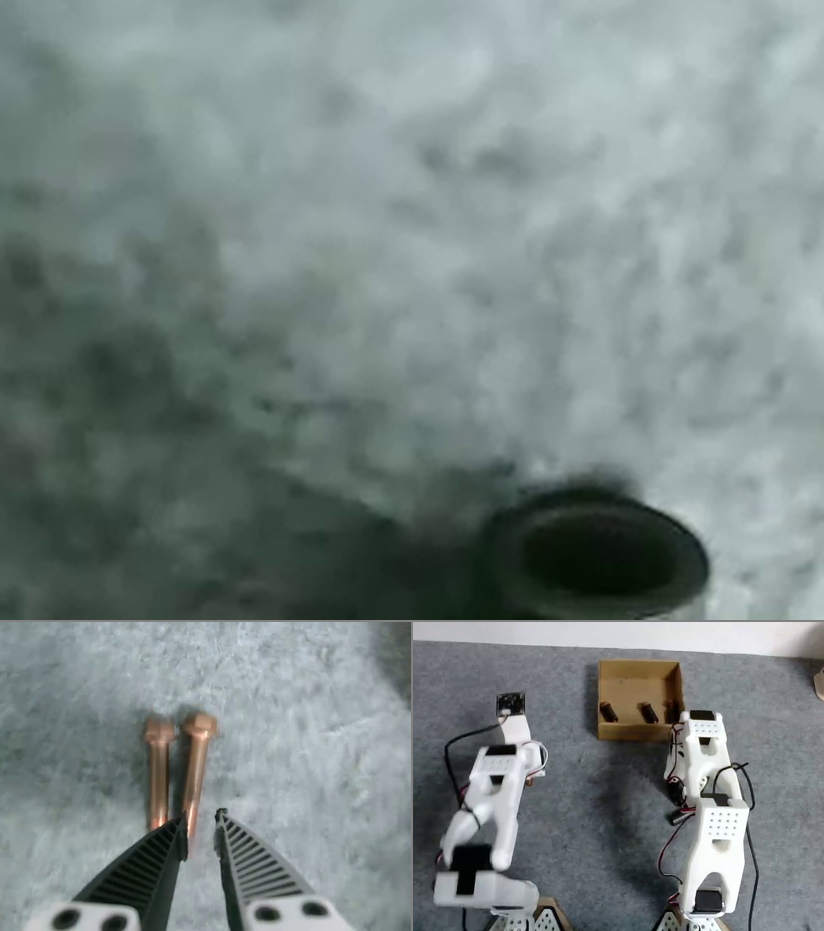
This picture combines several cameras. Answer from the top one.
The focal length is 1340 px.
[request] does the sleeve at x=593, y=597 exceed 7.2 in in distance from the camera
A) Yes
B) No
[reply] B)
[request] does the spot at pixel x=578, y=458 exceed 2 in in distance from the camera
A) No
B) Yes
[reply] B)
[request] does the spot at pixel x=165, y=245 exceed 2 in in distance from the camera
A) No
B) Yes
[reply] B)
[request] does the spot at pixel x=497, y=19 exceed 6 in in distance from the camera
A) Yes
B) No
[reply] B)
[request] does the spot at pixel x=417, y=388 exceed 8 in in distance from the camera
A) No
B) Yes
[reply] A)
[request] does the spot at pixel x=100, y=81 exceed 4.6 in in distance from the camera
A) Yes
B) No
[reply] B)
